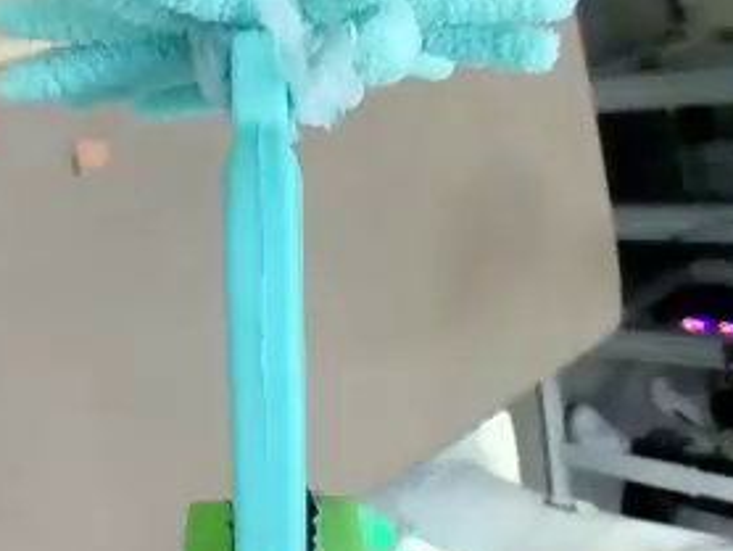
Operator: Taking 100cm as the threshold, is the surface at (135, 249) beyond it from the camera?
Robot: No.
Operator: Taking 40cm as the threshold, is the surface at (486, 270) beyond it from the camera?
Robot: Yes.
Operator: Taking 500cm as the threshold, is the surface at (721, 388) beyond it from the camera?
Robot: No.
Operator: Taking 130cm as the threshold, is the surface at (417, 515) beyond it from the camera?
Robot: No.
